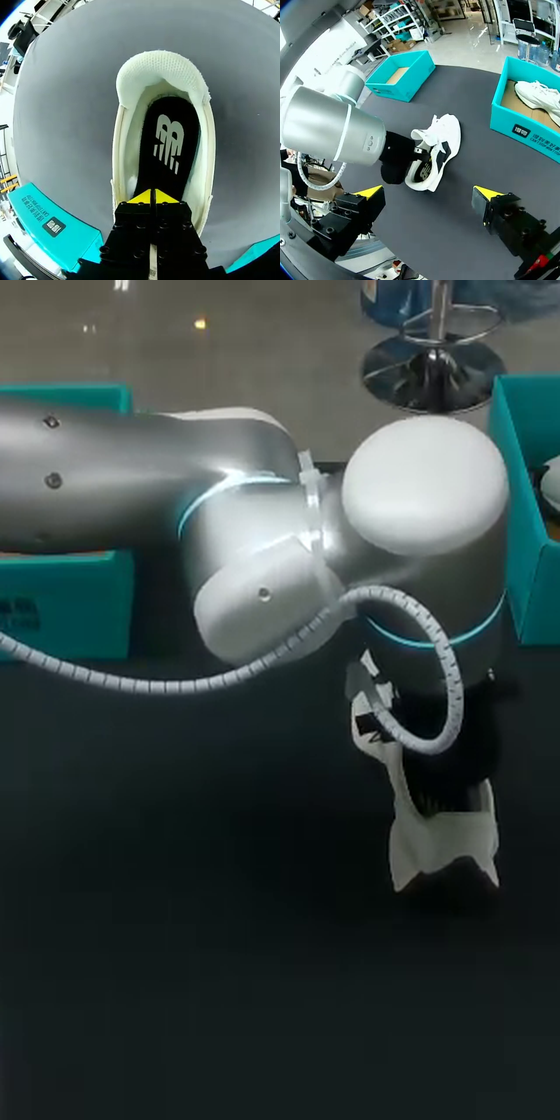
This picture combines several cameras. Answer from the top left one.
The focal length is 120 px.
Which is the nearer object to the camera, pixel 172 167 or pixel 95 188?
pixel 172 167

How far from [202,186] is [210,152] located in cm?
2.9

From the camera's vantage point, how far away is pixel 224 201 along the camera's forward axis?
0.146 meters

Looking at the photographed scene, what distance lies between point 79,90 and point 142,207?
0.697ft

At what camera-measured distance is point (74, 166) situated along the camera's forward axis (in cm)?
21.9

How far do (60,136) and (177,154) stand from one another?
0.230 m

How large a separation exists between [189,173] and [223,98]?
0.365ft

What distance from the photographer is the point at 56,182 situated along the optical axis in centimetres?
25.2

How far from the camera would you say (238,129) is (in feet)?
0.426

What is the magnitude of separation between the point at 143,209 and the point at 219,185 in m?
0.136

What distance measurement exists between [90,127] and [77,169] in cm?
9.2

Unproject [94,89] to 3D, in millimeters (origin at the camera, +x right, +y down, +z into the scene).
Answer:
(-78, -84, 185)

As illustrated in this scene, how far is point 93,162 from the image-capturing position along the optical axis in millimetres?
202

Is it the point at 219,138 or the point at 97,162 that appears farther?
the point at 97,162

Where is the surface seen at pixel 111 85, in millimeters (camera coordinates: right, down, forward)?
(-46, -85, 175)

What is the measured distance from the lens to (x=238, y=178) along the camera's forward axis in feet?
0.447

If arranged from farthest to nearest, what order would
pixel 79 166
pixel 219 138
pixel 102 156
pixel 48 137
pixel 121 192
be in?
1. pixel 48 137
2. pixel 79 166
3. pixel 102 156
4. pixel 219 138
5. pixel 121 192

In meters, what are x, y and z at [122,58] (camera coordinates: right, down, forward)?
(-0.032, -0.131, 0.165)

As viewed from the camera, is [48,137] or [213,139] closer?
[213,139]

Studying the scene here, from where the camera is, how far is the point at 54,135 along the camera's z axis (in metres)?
0.230

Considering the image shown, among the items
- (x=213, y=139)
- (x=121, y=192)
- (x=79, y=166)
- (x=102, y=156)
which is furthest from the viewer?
(x=79, y=166)

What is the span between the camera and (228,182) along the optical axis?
0.466 feet

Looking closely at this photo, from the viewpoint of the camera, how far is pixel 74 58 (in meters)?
0.194
